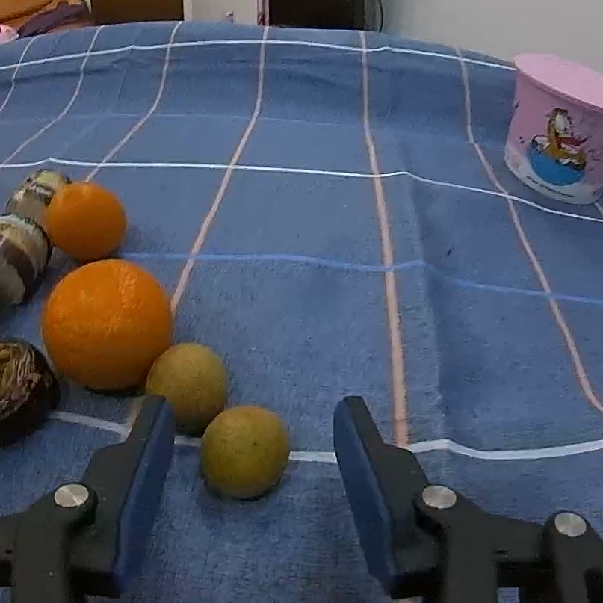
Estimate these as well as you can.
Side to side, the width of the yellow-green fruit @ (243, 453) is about 2.4 cm.
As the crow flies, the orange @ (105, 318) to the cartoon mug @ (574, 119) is 29.1 cm.
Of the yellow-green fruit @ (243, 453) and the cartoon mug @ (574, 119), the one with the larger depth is the cartoon mug.
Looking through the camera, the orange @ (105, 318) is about 13.8 cm away.
